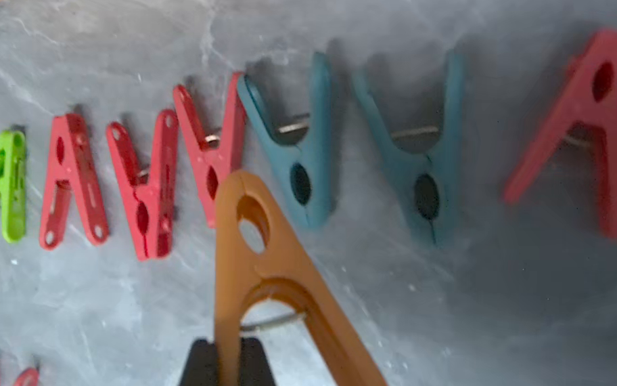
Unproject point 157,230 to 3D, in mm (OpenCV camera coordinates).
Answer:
(-59, 14, 177)

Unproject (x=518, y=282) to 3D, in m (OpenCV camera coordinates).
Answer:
(0.062, 0.024, 0.165)

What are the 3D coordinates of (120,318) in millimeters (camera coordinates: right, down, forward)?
(-80, 49, 193)

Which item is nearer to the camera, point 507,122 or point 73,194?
point 507,122

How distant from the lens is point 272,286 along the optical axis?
0.111m

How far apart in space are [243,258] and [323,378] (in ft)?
0.283

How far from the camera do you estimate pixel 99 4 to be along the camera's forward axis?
7.51 inches

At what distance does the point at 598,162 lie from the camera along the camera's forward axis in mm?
158

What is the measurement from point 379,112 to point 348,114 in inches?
0.42

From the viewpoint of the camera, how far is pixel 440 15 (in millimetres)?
166

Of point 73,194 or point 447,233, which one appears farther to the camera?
point 73,194

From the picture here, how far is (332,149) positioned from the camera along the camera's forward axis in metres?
0.174

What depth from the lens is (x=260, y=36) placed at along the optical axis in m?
0.177

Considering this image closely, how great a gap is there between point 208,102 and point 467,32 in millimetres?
98

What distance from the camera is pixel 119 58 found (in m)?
0.189

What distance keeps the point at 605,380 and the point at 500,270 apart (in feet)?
0.119

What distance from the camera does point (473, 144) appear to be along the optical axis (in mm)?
166

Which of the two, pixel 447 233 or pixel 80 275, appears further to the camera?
pixel 80 275

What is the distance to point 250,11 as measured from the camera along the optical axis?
178mm

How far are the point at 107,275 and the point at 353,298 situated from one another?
10.3 cm
